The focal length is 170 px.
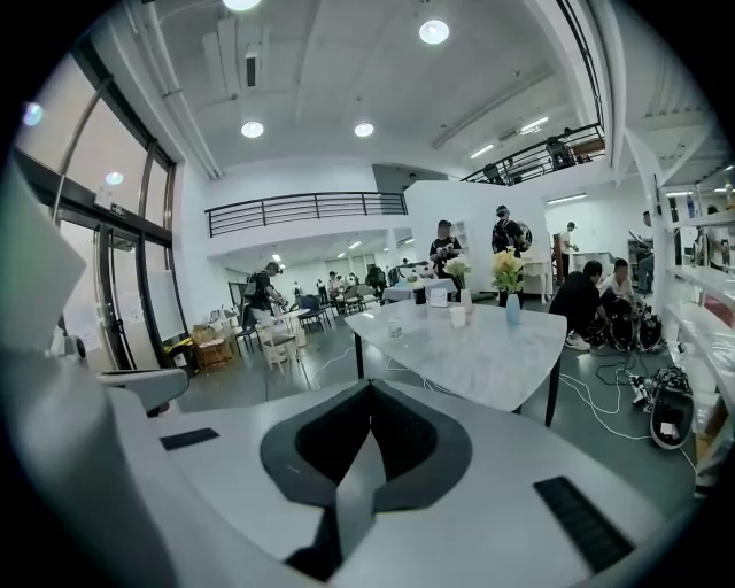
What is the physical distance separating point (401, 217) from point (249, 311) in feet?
16.64

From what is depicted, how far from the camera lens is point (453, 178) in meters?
5.98

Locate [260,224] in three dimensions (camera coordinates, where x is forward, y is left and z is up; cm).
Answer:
(399.0, 300.9, 193.9)

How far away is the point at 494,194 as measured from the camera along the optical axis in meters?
3.00

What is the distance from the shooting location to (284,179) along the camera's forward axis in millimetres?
4130

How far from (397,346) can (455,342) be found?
0.21 meters

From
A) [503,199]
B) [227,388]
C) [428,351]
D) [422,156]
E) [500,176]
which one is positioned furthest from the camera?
[422,156]

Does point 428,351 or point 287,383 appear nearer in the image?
point 428,351

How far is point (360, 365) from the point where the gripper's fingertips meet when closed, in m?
1.30

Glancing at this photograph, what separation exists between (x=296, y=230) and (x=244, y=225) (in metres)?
1.46

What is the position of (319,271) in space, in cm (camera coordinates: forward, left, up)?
(570.3, 177.6, 84.9)

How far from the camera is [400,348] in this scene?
635 millimetres

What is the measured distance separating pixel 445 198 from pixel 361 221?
2.46 metres

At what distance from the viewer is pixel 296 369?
84.73 inches

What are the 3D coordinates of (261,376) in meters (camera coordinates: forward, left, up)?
(2.046, 1.540, -1.103)

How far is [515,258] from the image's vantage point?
57.5 centimetres

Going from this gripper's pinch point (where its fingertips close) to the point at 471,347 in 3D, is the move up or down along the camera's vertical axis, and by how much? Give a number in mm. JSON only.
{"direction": "down", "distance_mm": 115}

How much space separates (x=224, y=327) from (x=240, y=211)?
10.085 ft

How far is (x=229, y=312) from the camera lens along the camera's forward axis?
3.20 metres

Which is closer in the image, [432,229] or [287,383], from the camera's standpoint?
[287,383]

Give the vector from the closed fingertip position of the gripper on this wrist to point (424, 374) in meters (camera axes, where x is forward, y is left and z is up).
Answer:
(0.339, -0.151, -0.163)

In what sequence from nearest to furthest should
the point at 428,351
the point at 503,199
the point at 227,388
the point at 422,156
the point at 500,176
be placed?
1. the point at 428,351
2. the point at 227,388
3. the point at 503,199
4. the point at 500,176
5. the point at 422,156

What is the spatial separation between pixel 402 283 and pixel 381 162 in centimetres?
511.1

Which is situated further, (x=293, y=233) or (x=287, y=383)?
(x=293, y=233)

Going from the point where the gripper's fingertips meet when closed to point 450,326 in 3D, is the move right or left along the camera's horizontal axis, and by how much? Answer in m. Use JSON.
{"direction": "right", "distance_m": 0.355}

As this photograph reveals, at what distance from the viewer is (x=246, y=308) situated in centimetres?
221.5

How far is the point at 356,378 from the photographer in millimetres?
1743
